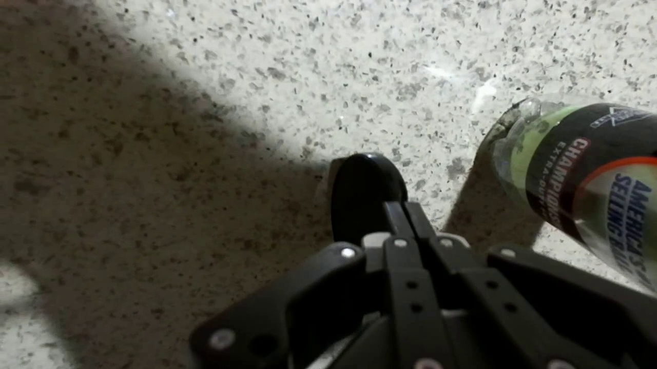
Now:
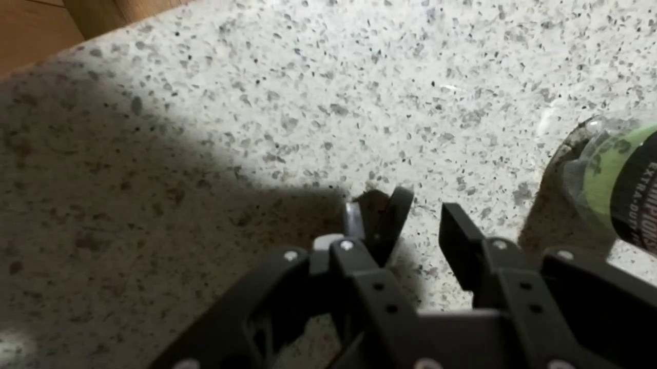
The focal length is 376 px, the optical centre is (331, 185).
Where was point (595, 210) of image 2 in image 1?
[517, 188]
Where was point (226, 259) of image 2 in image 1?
[165, 212]
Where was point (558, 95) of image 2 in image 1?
[493, 75]
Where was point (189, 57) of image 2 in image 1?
[125, 10]
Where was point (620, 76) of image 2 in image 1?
[554, 60]
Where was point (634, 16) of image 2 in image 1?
[570, 2]
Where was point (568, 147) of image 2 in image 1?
[502, 127]
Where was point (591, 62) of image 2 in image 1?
[526, 44]
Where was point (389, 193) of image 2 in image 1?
[326, 160]
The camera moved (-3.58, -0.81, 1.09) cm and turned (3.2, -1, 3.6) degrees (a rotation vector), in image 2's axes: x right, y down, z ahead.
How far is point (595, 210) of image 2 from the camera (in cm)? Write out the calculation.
In image 1: (517, 188)
Lens distortion: small
Corrected for the turn = (517, 188) rotated by (-3.2, 1, -3.6) degrees = (526, 197)
Parallax in x = 526 - 595 = -69 px
Pixels from centre = 526 - 331 = 195 px
Depth = (focal length * move right - pixels from centre * move ahead) / parallax = (376 * (-3.58) - 195 * 1.09) / (-69) = (-1346.08 - 212.55) / (-69) = -1558.63 / (-69) = 22.6 cm
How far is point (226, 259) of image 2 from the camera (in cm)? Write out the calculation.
In image 1: (165, 212)
Lens distortion: small
Corrected for the turn = (165, 212) rotated by (-3.2, 1, -3.6) degrees = (174, 243)
Parallax in x = 174 - 226 = -52 px
Pixels from centre = 174 - 331 = -157 px
Depth = (focal length * move right - pixels from centre * move ahead) / parallax = (376 * (-3.58) - (-157) * 1.09) / (-52) = (-1346.08 - (-171.13)) / (-52) = -1174.95 / (-52) = 22.6 cm
